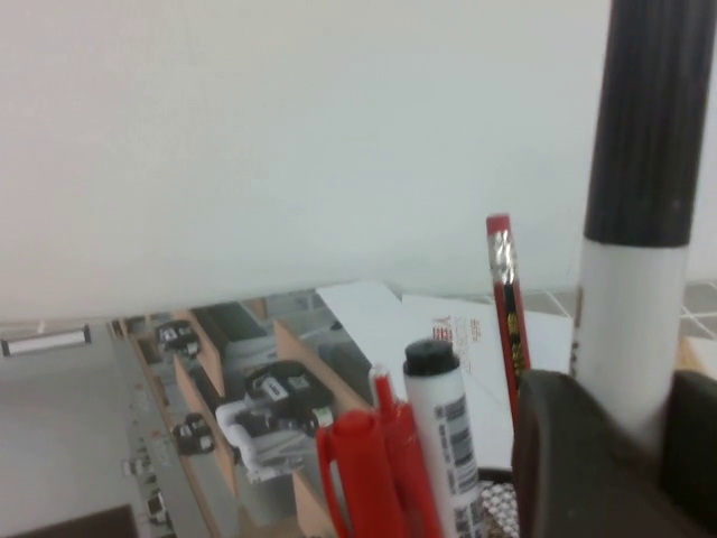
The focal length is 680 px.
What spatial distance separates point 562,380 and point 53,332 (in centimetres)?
34.8

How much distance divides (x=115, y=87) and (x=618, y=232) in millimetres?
325

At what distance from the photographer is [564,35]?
1.348 ft

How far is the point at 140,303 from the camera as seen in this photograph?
1.433ft

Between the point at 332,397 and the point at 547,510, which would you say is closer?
the point at 547,510

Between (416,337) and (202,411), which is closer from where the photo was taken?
(202,411)

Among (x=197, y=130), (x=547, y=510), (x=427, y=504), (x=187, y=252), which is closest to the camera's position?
(x=547, y=510)

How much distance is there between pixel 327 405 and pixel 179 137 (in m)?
0.172

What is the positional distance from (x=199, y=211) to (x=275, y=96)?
0.083 meters

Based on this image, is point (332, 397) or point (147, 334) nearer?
point (332, 397)

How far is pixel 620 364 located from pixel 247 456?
0.241 meters

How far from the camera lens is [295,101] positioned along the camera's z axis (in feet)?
1.282

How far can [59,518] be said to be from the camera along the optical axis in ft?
0.914

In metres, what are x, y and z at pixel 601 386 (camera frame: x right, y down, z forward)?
(0.038, 0.016, 0.104)

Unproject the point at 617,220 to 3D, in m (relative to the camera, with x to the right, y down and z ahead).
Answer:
(0.038, -0.008, 0.097)

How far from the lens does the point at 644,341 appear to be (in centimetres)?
10.1

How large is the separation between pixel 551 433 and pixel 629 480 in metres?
0.013

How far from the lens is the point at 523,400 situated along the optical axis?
111 millimetres

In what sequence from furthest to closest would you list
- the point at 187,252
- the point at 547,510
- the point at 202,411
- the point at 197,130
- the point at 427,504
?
the point at 187,252, the point at 197,130, the point at 202,411, the point at 427,504, the point at 547,510

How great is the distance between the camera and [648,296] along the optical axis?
0.324ft

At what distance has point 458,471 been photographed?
0.186 metres

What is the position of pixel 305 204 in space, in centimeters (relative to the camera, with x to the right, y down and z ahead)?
(-2.9, -4.7, 42.9)

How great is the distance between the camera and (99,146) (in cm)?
37.6
